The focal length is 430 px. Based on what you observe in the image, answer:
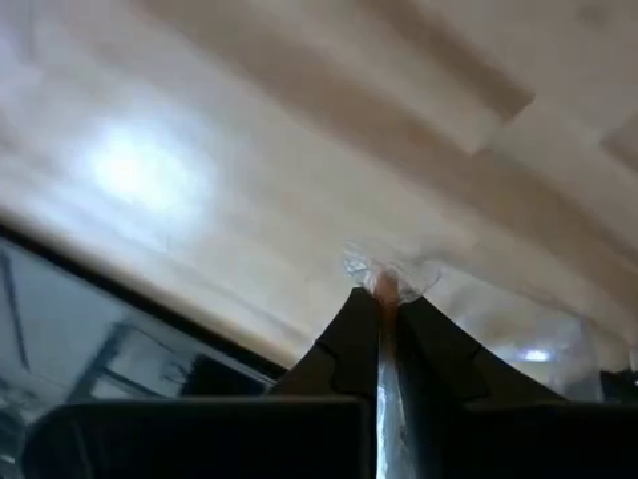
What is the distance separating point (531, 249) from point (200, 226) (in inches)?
9.73

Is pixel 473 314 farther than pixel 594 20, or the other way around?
pixel 473 314

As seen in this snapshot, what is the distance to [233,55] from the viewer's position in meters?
0.232

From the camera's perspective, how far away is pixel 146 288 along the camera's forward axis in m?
0.462

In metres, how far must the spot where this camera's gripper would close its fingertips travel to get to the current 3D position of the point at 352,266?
0.221

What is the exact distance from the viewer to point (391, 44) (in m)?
0.201

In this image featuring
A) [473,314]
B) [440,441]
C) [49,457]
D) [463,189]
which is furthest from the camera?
[473,314]

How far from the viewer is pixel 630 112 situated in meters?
0.185

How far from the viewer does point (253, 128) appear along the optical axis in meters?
0.264

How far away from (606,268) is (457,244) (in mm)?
91

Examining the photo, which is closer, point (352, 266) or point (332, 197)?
point (332, 197)

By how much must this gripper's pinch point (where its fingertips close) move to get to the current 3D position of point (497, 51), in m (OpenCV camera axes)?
(0.062, -0.104, 0.078)

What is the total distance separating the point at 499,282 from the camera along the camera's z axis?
0.951ft

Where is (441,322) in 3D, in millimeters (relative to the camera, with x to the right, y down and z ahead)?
(25, 17, 85)

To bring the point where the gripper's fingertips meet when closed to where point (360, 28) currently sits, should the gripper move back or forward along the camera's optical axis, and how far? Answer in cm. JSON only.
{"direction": "forward", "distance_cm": 9.2}

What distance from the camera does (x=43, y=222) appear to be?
0.430 m

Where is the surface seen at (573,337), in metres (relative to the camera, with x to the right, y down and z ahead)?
(0.185, 0.071, 0.298)

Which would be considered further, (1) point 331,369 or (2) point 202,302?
(2) point 202,302

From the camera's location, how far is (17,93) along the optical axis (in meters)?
0.309

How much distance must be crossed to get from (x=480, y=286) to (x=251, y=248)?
179mm

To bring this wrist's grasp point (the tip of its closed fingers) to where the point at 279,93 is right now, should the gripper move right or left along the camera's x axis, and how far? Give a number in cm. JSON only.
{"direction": "left", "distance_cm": 3.9}

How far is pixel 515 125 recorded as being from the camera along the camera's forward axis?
0.208 metres

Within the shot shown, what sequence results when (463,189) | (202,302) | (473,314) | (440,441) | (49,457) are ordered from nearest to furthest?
(49,457) < (440,441) < (463,189) < (473,314) < (202,302)

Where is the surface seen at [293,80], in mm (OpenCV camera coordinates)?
(-14, -85, 232)

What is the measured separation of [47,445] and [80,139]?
1.095 feet

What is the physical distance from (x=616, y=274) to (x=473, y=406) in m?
0.256

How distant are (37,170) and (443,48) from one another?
339 millimetres
